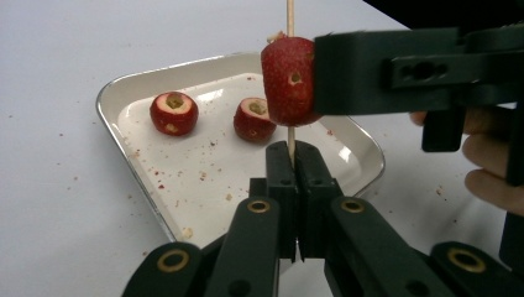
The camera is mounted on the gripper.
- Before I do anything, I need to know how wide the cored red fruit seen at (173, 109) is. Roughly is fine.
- 1 inch
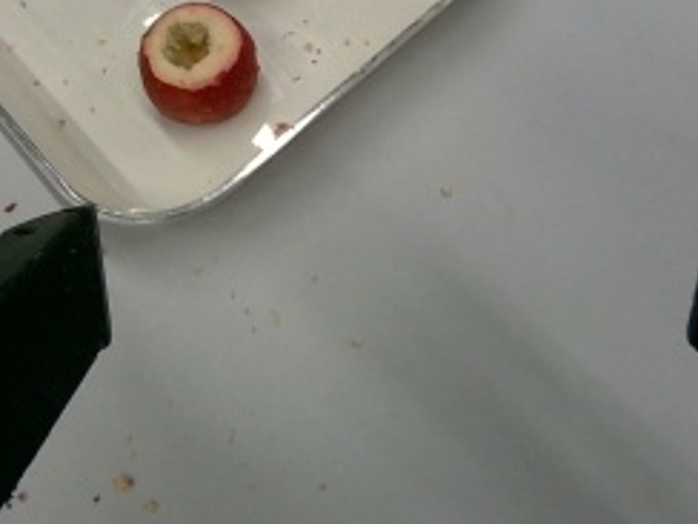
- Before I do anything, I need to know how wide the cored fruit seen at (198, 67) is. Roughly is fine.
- 1 inch
